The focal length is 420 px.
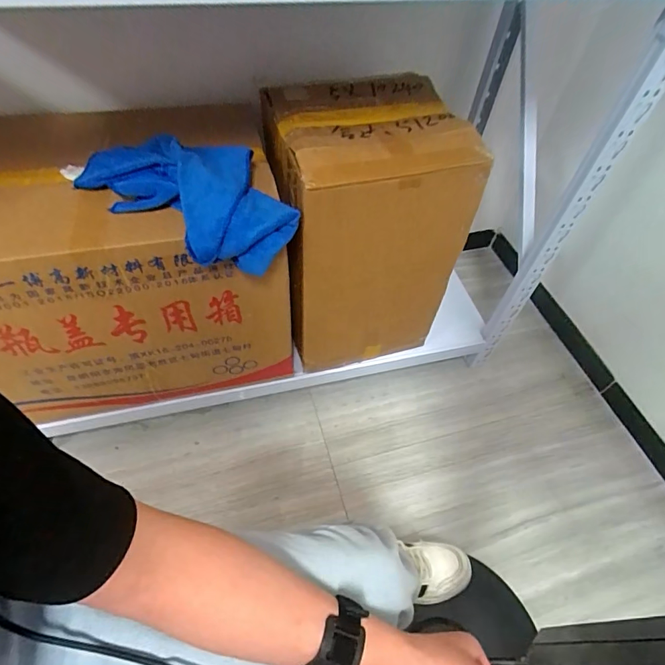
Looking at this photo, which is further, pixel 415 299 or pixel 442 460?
pixel 442 460

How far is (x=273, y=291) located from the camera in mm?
746

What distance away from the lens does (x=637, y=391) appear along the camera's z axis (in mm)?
1104

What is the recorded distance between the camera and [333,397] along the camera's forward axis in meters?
1.14

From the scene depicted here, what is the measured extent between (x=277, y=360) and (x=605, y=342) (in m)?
0.88

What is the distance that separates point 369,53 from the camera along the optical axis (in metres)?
0.64

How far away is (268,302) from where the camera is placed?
76.9cm

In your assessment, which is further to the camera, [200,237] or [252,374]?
[252,374]

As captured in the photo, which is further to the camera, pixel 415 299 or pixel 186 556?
pixel 415 299

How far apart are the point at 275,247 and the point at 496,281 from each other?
3.283 ft

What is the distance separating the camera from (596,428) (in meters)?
1.14

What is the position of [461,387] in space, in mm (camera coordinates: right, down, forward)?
(359, 152, 1174)

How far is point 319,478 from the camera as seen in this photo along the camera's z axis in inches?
39.71

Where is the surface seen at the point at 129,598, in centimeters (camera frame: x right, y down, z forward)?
(-14.7, 19.1, 30.4)

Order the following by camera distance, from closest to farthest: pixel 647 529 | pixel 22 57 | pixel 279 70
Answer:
pixel 279 70
pixel 22 57
pixel 647 529

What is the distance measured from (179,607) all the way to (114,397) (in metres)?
0.67

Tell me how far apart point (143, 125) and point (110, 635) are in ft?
2.83

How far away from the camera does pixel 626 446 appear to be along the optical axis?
1112mm

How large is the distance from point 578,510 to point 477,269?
0.78 m

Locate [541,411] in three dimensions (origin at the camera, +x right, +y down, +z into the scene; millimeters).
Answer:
(573, 218, 1157)

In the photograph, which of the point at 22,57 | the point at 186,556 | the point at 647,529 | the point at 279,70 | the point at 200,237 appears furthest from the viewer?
the point at 647,529

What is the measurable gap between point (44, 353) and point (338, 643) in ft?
2.20

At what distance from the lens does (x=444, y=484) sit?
3.354ft
